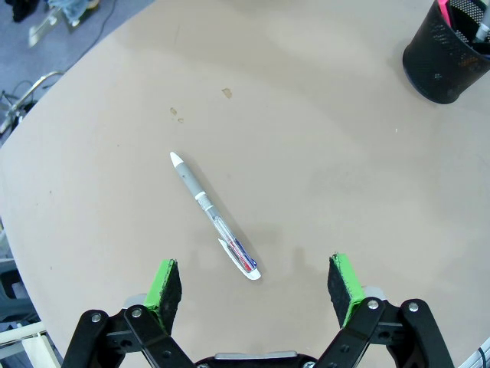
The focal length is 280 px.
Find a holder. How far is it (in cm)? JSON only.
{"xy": [445, 47], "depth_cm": 16.3}
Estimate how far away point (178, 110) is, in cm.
26.8
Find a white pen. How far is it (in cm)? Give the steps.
Location: (213, 218)
Opposite edges: (170, 158), (256, 279)
Span in pixels = sqrt((256 - 170)**2 + (279 - 158)**2) = 148 px
True span ~ 13.6 cm
Distance from the camera = focal length * true span / span in pixels = 280 * 13.6 / 148 = 25.7 cm
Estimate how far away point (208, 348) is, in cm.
23.9
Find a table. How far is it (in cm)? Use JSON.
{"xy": [321, 153], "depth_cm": 24.3}
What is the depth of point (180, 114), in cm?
26.7
